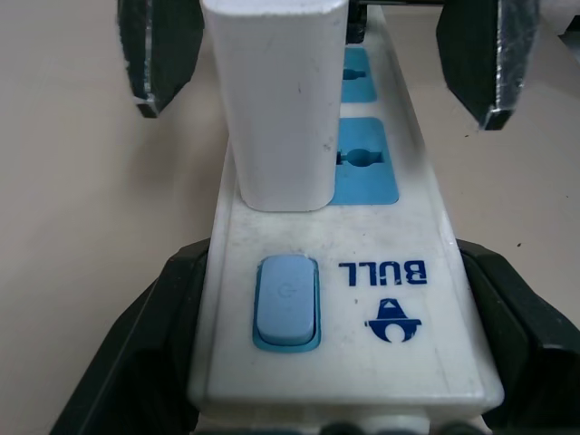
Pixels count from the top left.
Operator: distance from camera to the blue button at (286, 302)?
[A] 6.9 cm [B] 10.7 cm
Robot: A
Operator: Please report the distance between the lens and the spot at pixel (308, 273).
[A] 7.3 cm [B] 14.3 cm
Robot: A
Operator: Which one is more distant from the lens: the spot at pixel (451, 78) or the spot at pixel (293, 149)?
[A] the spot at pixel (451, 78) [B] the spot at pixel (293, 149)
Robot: A
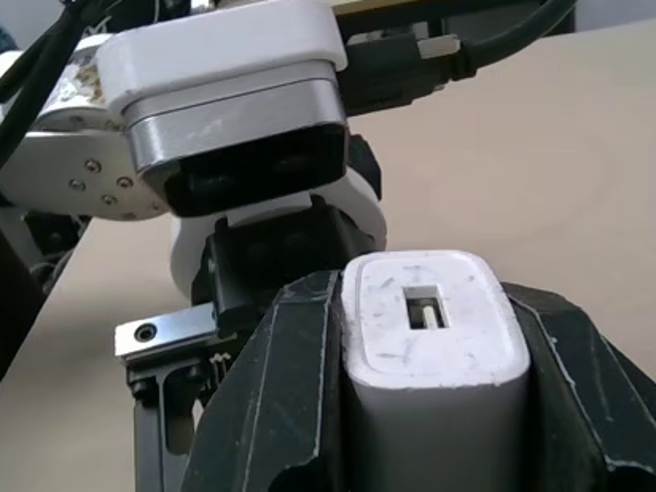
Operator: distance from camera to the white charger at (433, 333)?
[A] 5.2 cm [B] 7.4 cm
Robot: B
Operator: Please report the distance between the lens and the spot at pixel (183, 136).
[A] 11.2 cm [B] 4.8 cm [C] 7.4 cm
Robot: A
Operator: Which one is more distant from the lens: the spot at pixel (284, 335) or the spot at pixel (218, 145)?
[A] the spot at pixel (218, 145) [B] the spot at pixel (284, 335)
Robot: A
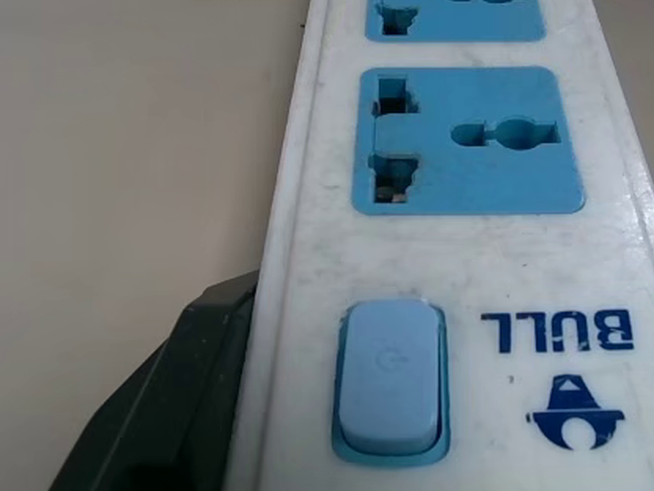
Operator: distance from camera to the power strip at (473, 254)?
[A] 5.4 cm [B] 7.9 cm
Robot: B
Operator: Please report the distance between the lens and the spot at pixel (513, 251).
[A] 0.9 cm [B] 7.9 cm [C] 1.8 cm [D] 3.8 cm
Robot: B
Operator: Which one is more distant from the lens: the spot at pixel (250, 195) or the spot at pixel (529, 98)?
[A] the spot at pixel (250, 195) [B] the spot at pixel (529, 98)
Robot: A
